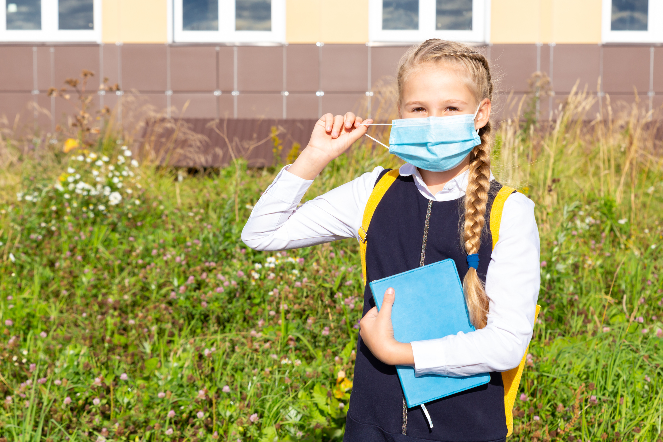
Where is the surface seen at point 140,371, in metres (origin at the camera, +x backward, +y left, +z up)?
(-2.48, 0.92, -0.72)

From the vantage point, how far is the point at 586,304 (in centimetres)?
293

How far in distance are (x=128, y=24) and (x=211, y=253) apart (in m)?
5.05

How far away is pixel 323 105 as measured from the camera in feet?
22.8

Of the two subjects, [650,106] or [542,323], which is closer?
[542,323]

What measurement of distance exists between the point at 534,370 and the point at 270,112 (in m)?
5.38

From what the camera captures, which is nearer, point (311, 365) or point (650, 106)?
point (311, 365)

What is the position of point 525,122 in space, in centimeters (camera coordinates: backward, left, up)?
(-534, -201, 102)

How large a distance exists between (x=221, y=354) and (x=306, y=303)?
0.54 m

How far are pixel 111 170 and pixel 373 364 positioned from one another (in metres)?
3.87

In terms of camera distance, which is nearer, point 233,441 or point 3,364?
point 233,441

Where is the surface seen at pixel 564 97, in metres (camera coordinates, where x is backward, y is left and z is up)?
(-6.78, -3.06, 1.62)

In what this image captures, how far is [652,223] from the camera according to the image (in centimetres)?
396

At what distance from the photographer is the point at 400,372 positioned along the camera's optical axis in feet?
3.90

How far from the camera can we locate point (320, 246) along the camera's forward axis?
10.8ft

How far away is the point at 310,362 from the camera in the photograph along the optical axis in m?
2.55

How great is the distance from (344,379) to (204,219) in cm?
218

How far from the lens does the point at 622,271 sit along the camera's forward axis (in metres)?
3.21

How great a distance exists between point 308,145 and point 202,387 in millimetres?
1362

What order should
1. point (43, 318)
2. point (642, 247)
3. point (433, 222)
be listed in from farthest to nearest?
point (642, 247) → point (43, 318) → point (433, 222)

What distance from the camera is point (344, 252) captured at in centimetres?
339

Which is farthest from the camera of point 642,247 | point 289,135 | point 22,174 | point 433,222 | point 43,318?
point 289,135

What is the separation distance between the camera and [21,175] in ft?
16.0
